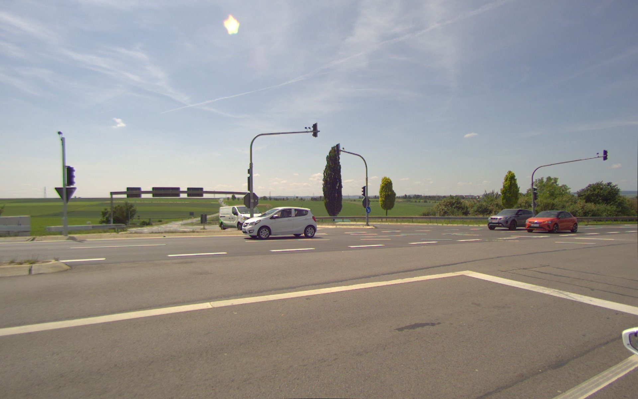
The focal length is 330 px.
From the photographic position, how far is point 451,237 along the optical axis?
15020 millimetres

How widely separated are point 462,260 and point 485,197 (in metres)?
43.0

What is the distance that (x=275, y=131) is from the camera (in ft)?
65.7

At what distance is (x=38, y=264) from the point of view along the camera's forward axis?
626 centimetres

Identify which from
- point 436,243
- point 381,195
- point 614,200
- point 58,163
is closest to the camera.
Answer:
point 436,243

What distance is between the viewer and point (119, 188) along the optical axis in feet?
185

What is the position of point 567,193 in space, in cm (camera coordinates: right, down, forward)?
(3802, -127, 5065)

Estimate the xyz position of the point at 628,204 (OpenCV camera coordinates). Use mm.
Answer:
(45370, 405, 48282)

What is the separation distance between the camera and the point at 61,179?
1453cm

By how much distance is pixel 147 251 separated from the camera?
9215 millimetres

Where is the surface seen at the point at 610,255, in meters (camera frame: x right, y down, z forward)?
(8.75, 1.56, 9.90)

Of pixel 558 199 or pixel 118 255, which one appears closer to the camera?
pixel 118 255

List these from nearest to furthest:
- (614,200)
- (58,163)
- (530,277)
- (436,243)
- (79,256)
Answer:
(530,277)
(79,256)
(436,243)
(58,163)
(614,200)

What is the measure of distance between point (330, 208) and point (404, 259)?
4222 centimetres

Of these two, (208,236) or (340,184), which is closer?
(208,236)

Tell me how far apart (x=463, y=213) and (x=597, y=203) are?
821 inches

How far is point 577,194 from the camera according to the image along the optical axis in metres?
48.9

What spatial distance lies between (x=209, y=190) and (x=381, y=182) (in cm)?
3687

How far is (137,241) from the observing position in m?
12.4

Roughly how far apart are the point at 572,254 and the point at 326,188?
40780 millimetres

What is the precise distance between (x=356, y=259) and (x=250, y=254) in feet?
9.60

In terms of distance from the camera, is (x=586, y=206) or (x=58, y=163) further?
(x=586, y=206)

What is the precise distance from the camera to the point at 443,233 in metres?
17.4
